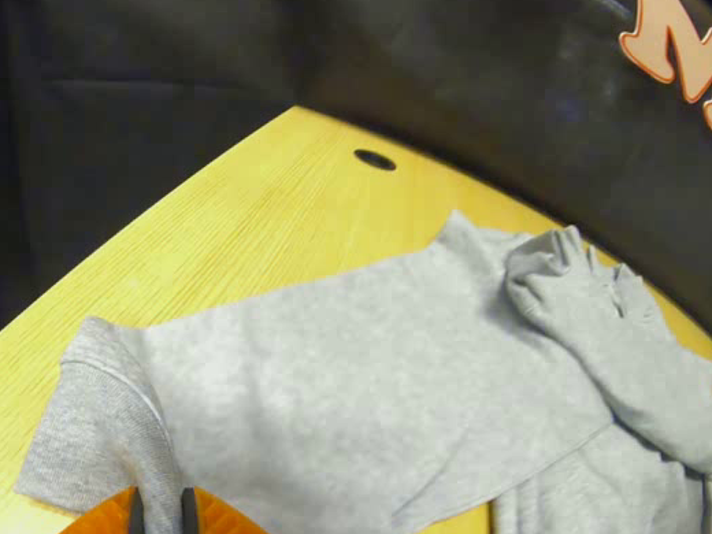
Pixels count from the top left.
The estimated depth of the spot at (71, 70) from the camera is 17 inches.
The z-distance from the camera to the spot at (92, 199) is 22 inches.
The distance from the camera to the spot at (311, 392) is 8 inches.
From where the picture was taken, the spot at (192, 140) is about 22 inches away.
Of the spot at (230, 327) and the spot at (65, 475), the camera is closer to the spot at (65, 475).
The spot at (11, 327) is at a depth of 6 inches.
